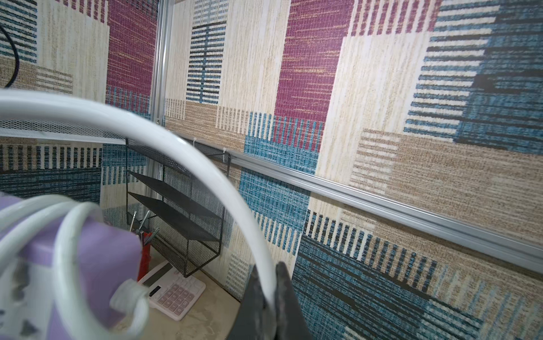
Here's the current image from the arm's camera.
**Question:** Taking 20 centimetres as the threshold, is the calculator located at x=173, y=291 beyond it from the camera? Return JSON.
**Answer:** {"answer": true}

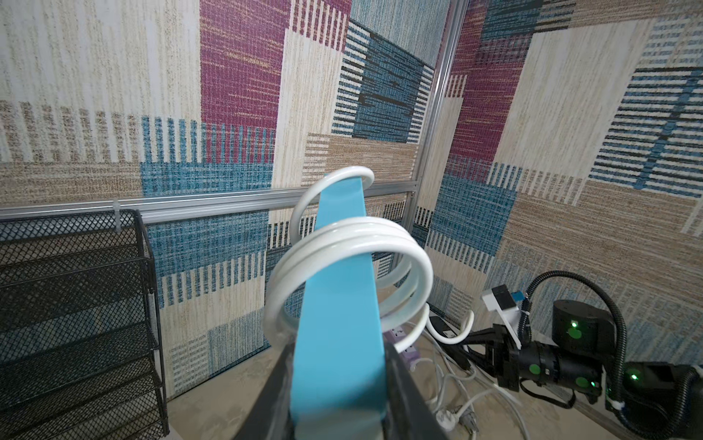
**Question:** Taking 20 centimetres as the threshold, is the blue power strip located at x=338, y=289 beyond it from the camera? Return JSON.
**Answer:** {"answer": false}

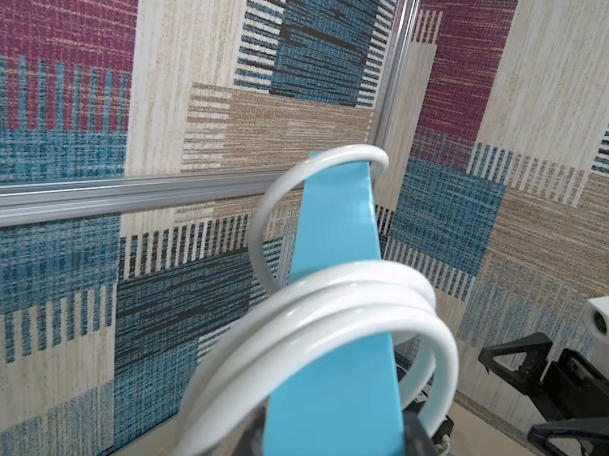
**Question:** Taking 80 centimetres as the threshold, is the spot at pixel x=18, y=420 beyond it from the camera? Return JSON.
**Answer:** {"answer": false}

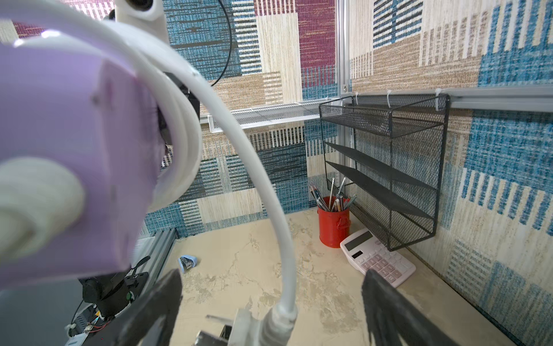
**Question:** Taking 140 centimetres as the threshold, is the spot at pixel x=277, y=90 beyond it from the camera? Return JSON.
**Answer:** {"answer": false}

